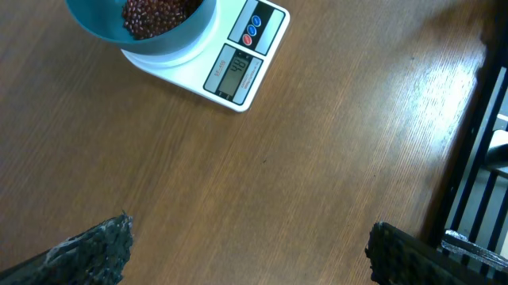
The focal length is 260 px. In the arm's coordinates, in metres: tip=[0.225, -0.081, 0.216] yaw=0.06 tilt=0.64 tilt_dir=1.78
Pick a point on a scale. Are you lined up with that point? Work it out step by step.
Scale: at (217, 67)
Going straight down, the gripper lands at: (273, 201)
Gap right in the image: about -0.069 m
Gap up in the image: about 0.168 m
Image right, in the arm's axes = (cos(yaw), sin(yaw)) = (cos(0.06), sin(0.06)) = (0.998, 0.060)
Image up, in the arm's axes = (-sin(yaw), cos(yaw)) = (-0.060, 0.998)
Move = gap right * image right + gap up * image up = -0.069 * (0.998, 0.060) + 0.168 * (-0.060, 0.998) = (-0.079, 0.164) m
Goal = tip + move = (0.225, -0.081) + (-0.079, 0.164) = (0.146, 0.083) m
Length of the move = sqrt((-0.079)^2 + 0.164^2) = 0.182 m
Lined up (within 0.02 m)? 0.182 >= 0.02, so no
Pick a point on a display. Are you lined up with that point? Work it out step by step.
Display: at (239, 66)
Going straight down, the gripper lands at: (273, 201)
Gap right in the image: about -0.042 m
Gap up in the image: about 0.171 m
Image right, in the arm's axes = (cos(yaw), sin(yaw)) = (cos(0.06), sin(0.06)) = (0.998, 0.060)
Image up, in the arm's axes = (-sin(yaw), cos(yaw)) = (-0.060, 0.998)
Move = gap right * image right + gap up * image up = -0.042 * (0.998, 0.060) + 0.171 * (-0.060, 0.998) = (-0.052, 0.168) m
Goal = tip + move = (0.225, -0.081) + (-0.052, 0.168) = (0.173, 0.087) m
Length of the move = sqrt((-0.052)^2 + 0.168^2) = 0.176 m
Lined up (within 0.02 m)? 0.176 >= 0.02, so no
